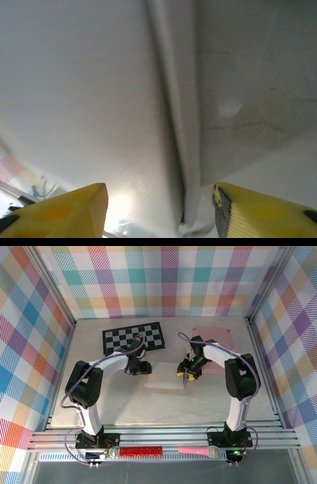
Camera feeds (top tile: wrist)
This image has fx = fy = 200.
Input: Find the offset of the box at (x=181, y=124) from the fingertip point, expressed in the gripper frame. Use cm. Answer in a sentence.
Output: The end effector reaches the box at (x=181, y=124) with its fingertips after moving 1.2 cm right, 2.2 cm up and 2.8 cm forward.
